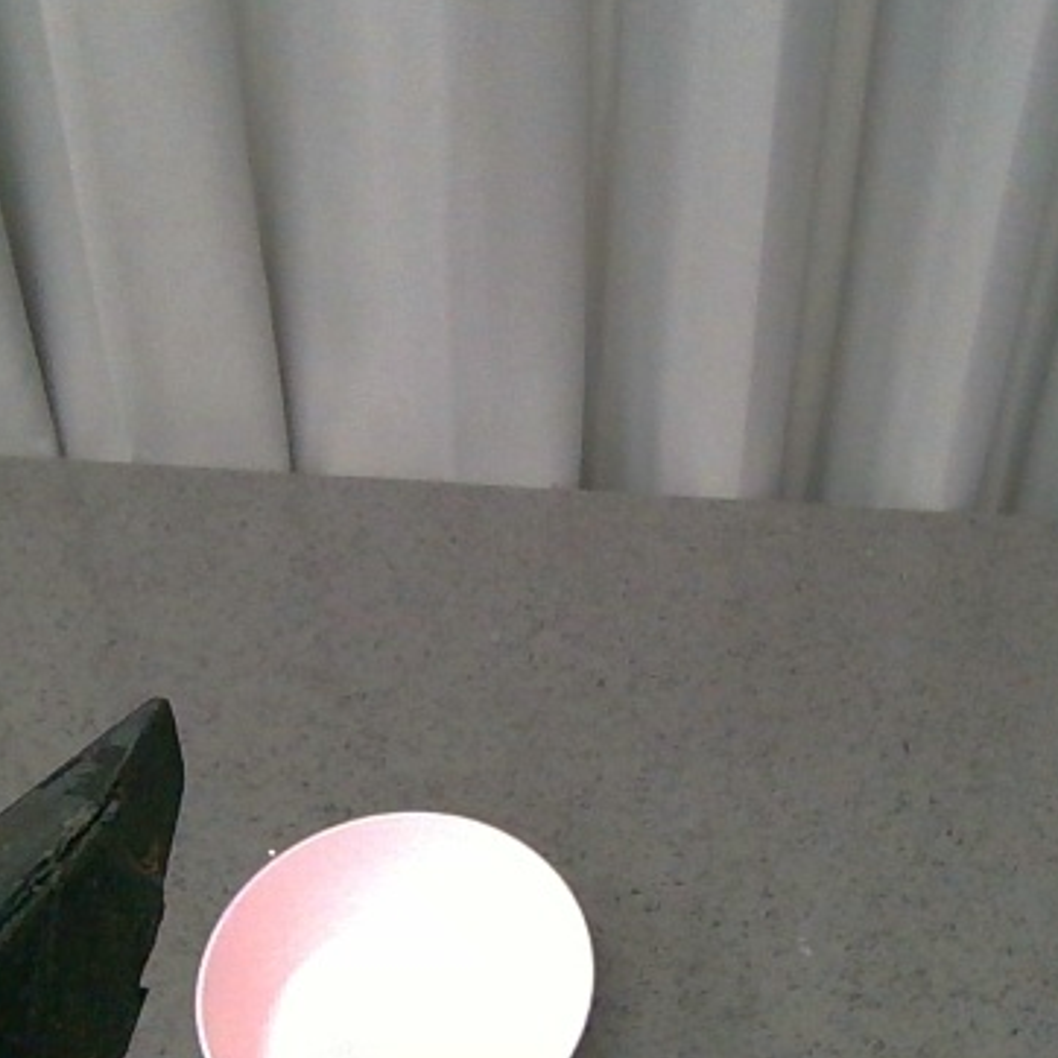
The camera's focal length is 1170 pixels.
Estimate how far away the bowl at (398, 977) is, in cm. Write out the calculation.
True span ≈ 12.4 cm
Opposite edges: (200, 983), (591, 983)
Apparent span = 591 − 200 = 391 px
Distance from the camera = focal length × true span ÷ apparent span = 1170 × 12.4 ÷ 391 = 37.1 cm
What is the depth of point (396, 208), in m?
0.614
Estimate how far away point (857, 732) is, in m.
0.512
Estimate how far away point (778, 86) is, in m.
0.575
